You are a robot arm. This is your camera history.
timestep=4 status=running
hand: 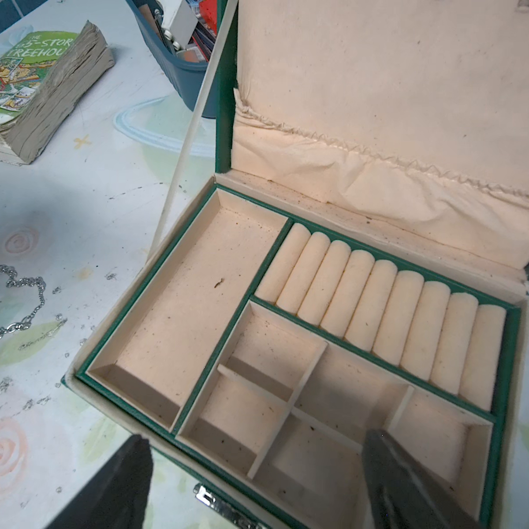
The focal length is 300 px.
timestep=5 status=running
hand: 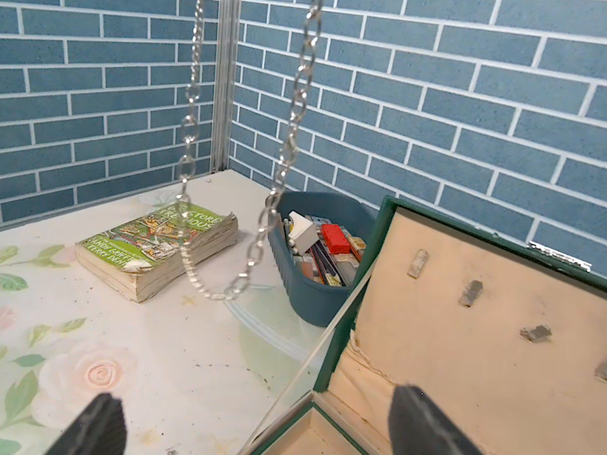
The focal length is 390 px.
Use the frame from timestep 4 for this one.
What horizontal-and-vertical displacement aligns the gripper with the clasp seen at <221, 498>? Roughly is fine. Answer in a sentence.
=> Adjust 2 cm to the left and 8 cm down.
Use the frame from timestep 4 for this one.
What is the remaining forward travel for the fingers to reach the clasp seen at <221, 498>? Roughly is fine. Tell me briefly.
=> Approx. 3 cm.
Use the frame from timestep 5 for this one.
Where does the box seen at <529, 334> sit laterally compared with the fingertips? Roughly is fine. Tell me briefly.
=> Best guess: 18 cm to the right.
